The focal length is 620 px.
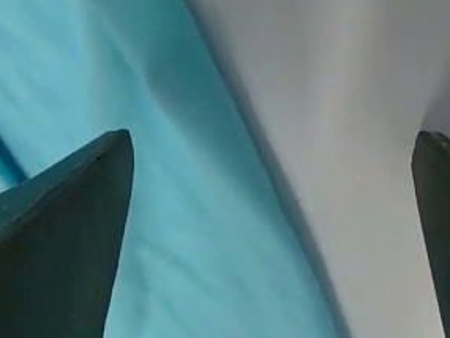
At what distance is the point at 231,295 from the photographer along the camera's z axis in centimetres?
21.6

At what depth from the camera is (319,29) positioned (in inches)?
5.53

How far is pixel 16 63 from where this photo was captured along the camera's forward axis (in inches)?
7.60

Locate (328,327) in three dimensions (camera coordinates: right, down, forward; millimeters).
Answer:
(34, 51, 202)

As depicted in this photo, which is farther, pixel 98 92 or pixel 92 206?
pixel 98 92

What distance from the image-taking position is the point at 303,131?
0.161 m

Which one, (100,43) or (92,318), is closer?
(92,318)

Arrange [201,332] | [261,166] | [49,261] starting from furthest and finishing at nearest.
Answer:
[201,332] → [261,166] → [49,261]

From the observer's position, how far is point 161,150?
18.7 centimetres

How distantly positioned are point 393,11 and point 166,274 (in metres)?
0.131

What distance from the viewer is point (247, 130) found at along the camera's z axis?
0.555 ft

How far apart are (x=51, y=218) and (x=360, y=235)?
10.1cm

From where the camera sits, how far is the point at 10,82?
0.655 feet

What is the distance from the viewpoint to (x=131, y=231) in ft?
0.719

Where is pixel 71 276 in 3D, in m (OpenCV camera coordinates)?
(-0.025, 0.018, 0.107)

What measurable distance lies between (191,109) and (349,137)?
0.045 m

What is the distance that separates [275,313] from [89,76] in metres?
0.098

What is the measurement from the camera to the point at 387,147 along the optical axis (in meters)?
0.152

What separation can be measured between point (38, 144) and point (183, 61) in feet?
0.244

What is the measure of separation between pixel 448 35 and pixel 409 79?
1.5 centimetres

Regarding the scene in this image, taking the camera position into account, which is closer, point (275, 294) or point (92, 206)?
point (92, 206)

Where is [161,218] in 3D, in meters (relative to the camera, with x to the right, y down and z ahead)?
(-0.020, 0.016, 0.207)

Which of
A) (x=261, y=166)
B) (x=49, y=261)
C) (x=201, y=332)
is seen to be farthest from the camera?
(x=201, y=332)
